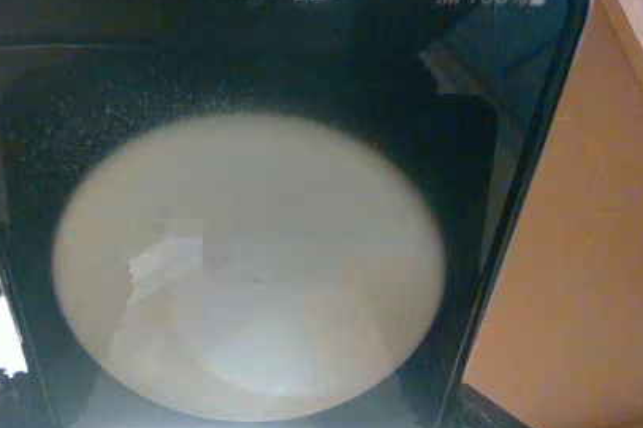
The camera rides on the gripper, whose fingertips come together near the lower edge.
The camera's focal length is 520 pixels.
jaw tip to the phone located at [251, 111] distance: 2.3 in.
